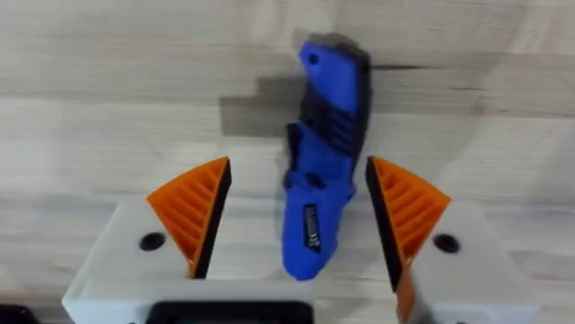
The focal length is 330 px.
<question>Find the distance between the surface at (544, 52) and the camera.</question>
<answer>about 22.1 centimeters</answer>
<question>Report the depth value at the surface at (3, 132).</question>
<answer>about 26.6 centimeters</answer>
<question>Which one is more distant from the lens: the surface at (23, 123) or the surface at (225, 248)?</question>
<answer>the surface at (225, 248)</answer>
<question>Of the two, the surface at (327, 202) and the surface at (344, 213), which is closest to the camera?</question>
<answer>the surface at (327, 202)</answer>
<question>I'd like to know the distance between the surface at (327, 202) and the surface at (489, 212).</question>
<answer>about 15.7 centimeters</answer>
